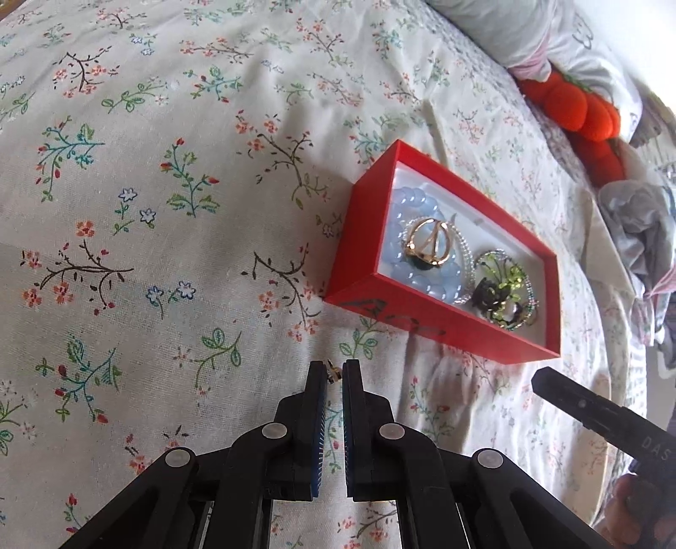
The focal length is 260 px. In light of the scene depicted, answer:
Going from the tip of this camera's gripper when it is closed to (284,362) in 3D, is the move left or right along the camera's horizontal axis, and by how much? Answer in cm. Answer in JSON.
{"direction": "left", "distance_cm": 2.8}

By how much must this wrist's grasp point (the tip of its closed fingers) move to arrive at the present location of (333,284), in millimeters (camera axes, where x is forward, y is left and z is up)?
(46, 3, 35)

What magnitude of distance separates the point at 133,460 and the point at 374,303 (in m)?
0.149

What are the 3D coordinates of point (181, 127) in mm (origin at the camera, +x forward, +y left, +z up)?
(154, 96, 96)

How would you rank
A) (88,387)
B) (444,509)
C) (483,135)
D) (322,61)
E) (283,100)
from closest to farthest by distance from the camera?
1. (444,509)
2. (88,387)
3. (283,100)
4. (322,61)
5. (483,135)

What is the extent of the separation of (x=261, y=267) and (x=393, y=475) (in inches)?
4.85

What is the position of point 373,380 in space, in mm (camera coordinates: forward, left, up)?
(181, -21, -58)

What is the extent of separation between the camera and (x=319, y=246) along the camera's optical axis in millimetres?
185

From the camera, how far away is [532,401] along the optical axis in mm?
257

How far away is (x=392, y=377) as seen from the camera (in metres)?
0.189

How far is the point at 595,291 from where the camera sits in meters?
0.449

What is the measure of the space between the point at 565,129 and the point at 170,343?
941 mm

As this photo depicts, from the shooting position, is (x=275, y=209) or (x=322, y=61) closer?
(x=275, y=209)

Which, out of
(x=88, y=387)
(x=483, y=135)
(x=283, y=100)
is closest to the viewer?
(x=88, y=387)

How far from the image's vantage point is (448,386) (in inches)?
8.15

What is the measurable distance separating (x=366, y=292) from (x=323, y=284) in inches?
1.36

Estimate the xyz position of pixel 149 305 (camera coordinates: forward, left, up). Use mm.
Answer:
(126, 88, -10)

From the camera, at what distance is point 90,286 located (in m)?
0.110

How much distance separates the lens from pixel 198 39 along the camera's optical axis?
17.9 cm

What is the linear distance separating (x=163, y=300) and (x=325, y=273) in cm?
9.3

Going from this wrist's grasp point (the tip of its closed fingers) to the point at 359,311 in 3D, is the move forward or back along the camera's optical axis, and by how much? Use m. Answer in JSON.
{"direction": "forward", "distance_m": 0.056}

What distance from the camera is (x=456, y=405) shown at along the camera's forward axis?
20.4cm

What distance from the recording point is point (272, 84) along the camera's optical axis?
200 mm

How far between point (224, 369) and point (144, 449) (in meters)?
0.058

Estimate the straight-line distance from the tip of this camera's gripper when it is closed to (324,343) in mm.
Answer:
41

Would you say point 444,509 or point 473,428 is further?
point 473,428

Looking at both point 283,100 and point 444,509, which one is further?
point 283,100
